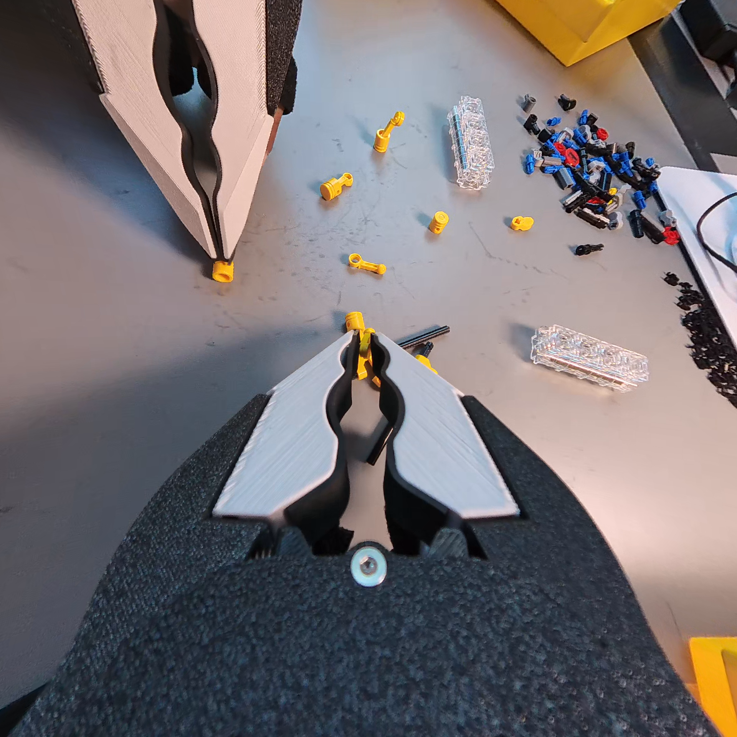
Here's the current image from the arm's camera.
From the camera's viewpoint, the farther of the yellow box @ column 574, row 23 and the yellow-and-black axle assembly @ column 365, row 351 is the yellow box.
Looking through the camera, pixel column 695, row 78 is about 36.8 cm away.
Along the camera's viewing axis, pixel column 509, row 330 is 19.7 cm out.
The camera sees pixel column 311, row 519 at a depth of 6.9 cm.
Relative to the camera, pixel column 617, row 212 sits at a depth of 24.6 cm.
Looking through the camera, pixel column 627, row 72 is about 33.4 cm away.
